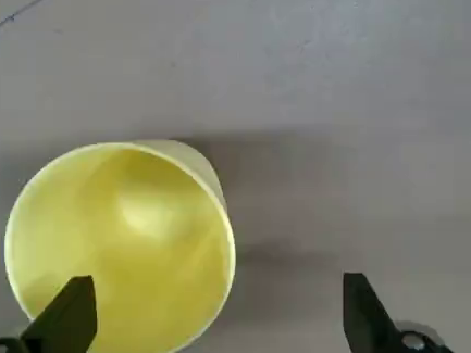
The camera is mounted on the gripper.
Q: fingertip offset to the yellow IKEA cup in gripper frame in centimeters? left by 5.3, up by 0.4, forward by 5.9
